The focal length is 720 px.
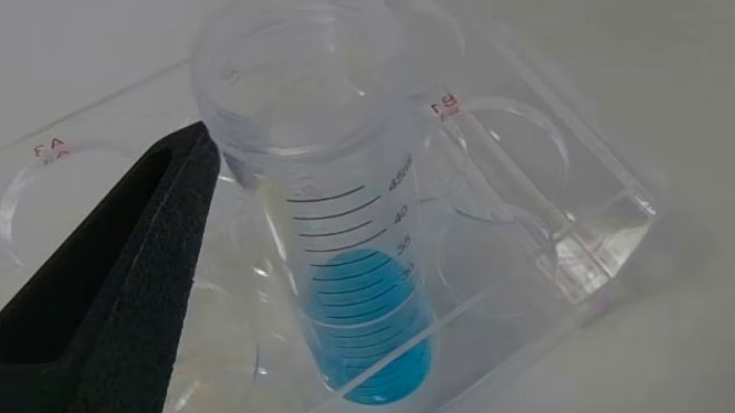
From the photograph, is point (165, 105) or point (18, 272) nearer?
point (18, 272)

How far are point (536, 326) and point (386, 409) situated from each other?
50mm

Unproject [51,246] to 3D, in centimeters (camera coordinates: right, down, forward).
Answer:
(-9.4, 1.2, 22.6)

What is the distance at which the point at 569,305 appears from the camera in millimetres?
213

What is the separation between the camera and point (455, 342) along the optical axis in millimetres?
209

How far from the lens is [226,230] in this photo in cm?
22.5

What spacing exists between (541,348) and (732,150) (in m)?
0.102

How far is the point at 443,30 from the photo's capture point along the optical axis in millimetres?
263

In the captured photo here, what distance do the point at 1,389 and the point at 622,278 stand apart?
183 millimetres

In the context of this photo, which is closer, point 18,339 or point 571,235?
point 18,339

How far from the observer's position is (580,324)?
210 millimetres

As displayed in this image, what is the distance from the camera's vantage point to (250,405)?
20.0 cm

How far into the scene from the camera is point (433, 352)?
0.207m

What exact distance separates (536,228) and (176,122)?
124mm

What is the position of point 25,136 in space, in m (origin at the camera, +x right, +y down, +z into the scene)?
(-0.110, -0.023, 0.244)

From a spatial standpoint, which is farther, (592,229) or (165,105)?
(165,105)

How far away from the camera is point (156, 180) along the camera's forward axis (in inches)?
4.18
